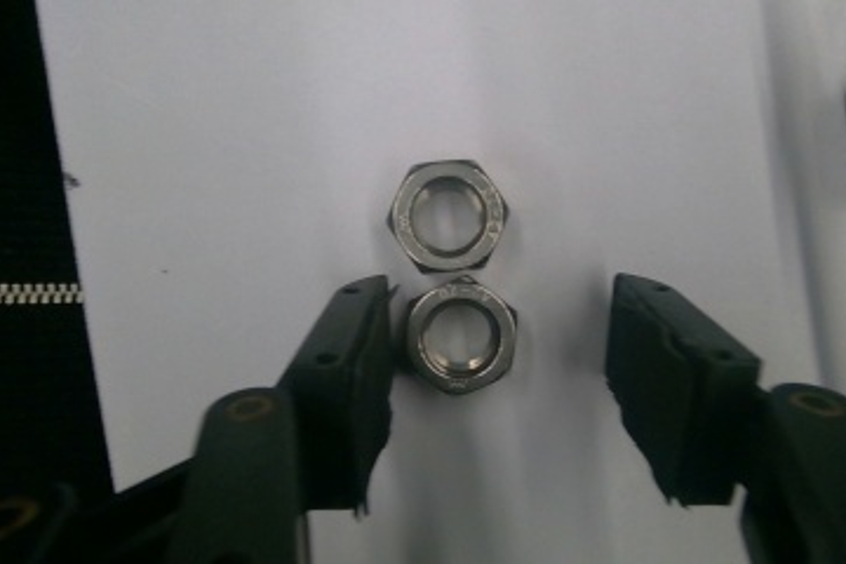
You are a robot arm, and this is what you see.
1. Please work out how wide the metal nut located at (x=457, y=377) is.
2.2 cm
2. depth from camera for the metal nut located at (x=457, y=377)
9.8 cm
